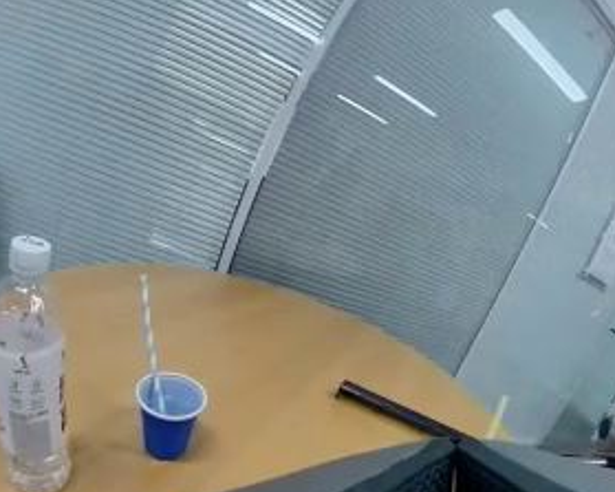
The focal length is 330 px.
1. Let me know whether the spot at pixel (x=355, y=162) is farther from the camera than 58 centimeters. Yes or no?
yes
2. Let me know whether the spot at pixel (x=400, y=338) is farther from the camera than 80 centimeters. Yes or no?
yes
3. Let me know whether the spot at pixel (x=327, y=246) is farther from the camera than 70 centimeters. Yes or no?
yes
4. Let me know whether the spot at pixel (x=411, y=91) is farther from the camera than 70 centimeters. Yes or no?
yes
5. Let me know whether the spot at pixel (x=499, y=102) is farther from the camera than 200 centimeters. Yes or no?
no
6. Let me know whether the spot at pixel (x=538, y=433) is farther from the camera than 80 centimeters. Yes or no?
yes
